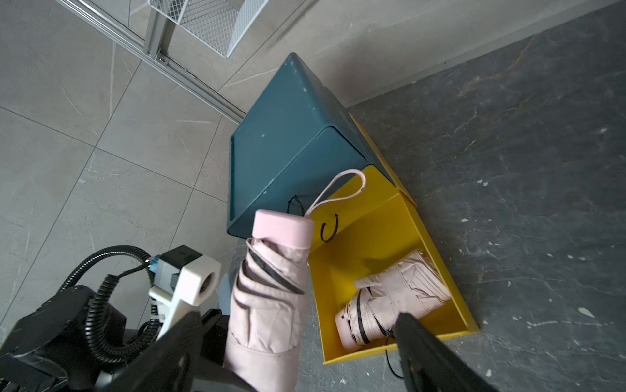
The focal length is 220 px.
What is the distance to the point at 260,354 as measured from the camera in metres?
0.171

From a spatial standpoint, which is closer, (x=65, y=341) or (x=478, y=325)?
(x=65, y=341)

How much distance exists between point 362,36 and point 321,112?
301mm

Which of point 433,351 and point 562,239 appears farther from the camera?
point 562,239

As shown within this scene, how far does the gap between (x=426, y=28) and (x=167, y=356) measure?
51.2 centimetres

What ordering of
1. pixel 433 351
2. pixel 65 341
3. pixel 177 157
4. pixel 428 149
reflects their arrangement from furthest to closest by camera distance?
1. pixel 177 157
2. pixel 428 149
3. pixel 65 341
4. pixel 433 351

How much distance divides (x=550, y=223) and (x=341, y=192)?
0.226 metres

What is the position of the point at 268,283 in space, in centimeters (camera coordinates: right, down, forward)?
(-2.6, 6.4, 17.4)

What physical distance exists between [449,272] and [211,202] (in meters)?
0.681

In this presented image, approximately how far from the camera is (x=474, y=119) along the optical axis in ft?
1.085

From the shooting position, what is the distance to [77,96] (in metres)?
0.538

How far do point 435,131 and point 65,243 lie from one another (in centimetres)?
82.0

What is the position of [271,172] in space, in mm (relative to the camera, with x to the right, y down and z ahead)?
(-35, -26, 256)

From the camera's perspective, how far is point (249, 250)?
7.26 inches

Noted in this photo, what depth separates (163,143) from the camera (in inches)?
25.88

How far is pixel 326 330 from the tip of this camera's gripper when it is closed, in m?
0.280

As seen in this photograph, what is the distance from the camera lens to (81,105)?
542 millimetres

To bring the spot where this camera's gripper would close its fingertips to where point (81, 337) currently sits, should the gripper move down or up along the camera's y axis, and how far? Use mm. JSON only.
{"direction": "down", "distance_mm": 56}

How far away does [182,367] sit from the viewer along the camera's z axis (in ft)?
0.264

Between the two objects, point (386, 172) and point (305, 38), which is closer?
point (386, 172)

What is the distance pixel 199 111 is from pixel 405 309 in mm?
760

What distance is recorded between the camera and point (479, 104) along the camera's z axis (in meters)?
0.334

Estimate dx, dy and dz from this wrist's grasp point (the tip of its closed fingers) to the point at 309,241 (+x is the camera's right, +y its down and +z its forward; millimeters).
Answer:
(6, -15, 89)

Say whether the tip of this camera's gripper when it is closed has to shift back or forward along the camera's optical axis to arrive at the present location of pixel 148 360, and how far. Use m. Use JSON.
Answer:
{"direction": "back", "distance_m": 0.028}

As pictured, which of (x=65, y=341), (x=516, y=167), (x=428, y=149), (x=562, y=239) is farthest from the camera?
(x=428, y=149)

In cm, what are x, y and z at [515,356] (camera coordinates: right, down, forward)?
(21.8, 15.2, 22.3)

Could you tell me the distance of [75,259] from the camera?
524 mm
